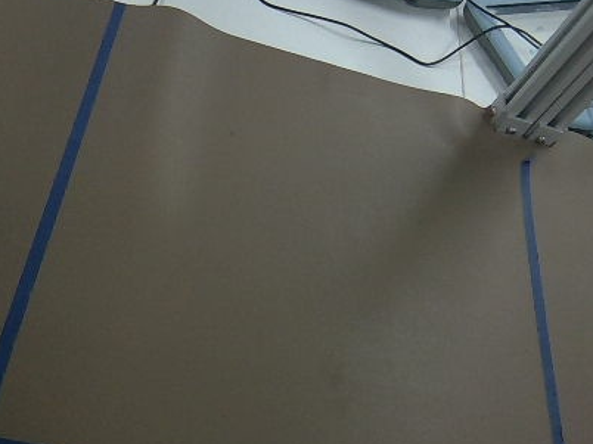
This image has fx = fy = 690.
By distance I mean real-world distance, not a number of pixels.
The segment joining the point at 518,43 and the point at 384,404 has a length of 58.7 centimetres.
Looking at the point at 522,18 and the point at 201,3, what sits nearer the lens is the point at 201,3.
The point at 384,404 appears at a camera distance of 48.6 centimetres.
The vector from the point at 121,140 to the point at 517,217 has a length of 35.0 centimetres.
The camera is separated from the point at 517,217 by 62.5 centimetres.
